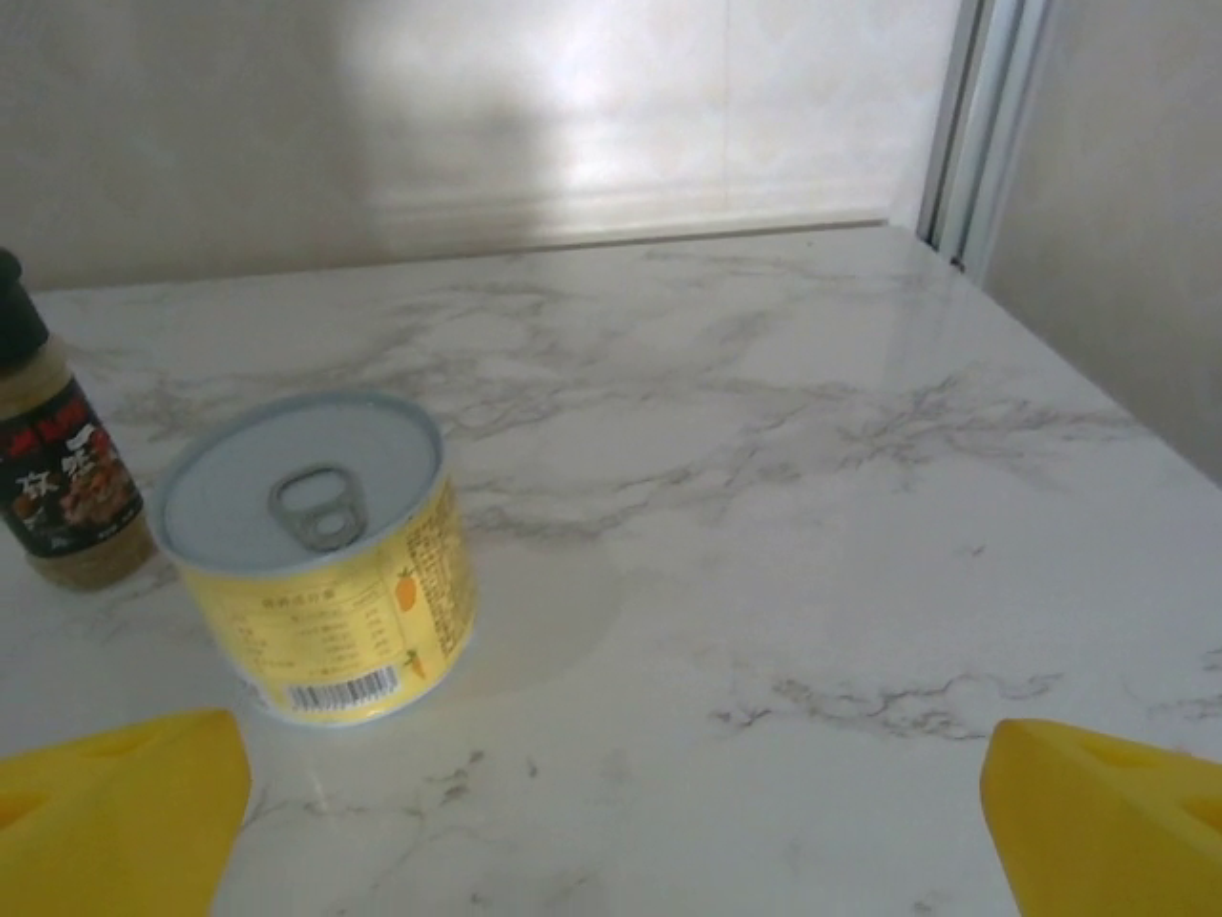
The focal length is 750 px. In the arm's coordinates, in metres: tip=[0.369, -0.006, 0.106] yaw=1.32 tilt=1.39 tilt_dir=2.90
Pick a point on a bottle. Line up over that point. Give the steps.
Bottle: pixel (69, 497)
Going straight down, the gripper lands: below the picture
Offset right in the picture: about -0.172 m
Offset up in the picture: about 0.125 m
Picture right, in the arm's axes = (cos(yaw), sin(yaw)) = (cos(1.32), sin(1.32)) = (0.248, 0.969)
Picture up, in the arm's axes = (-sin(yaw), cos(yaw)) = (-0.969, 0.248)
Move = offset right * picture right + offset up * picture up = -0.172 * (0.248, 0.969) + 0.125 * (-0.969, 0.248) = (-0.164, -0.136) m
New position = tip + move = (0.369, -0.006) + (-0.164, -0.136) = (0.205, -0.142) m
Distance to move = sqrt((-0.164)^2 + (-0.136)^2) = 0.213 m
Already lined up (within 0.02 m)? 0.213 >= 0.02, so no
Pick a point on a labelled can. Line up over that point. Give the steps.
Labelled can: pixel (308, 524)
Going straight down, the gripper lands: below the picture
Offset right in the picture: about -0.076 m
Offset up in the picture: about 0.083 m
Picture right, in the arm's axes = (cos(yaw), sin(yaw)) = (cos(1.32), sin(1.32)) = (0.248, 0.969)
Picture up, in the arm's axes = (-sin(yaw), cos(yaw)) = (-0.969, 0.248)
Move = offset right * picture right + offset up * picture up = -0.076 * (0.248, 0.969) + 0.083 * (-0.969, 0.248) = (-0.099, -0.053) m
New position = tip + move = (0.369, -0.006) + (-0.099, -0.053) = (0.270, -0.059) m
Distance to move = sqrt((-0.099)^2 + (-0.053)^2) = 0.112 m
Already lined up (within 0.02 m)? 0.112 >= 0.02, so no
